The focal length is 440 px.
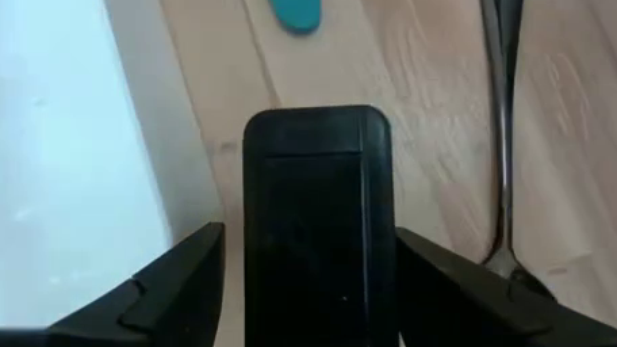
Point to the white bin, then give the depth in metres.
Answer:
(10, 126), 0.178 metres

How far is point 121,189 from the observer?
0.174 m

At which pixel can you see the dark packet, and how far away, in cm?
(321, 248), 8.8 cm

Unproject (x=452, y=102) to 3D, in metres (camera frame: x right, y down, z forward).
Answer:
(0.054, -0.027, 0.173)

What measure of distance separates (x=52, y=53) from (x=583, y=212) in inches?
8.70

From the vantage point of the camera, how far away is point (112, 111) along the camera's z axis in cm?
17.7

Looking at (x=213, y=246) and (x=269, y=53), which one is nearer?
(x=213, y=246)

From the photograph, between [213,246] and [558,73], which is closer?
[213,246]

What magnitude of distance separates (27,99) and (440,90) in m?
0.173

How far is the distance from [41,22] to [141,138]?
0.238ft

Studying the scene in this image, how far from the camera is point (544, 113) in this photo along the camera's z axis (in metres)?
0.171

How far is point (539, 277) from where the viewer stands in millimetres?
166

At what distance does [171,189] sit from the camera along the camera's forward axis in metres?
0.174

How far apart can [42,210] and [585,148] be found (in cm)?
21.4

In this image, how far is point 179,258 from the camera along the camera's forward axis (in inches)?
3.17

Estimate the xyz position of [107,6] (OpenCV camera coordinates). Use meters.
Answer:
(-0.087, -0.073, 0.181)

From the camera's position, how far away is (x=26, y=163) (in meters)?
0.176

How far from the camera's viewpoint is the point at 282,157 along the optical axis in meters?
0.089
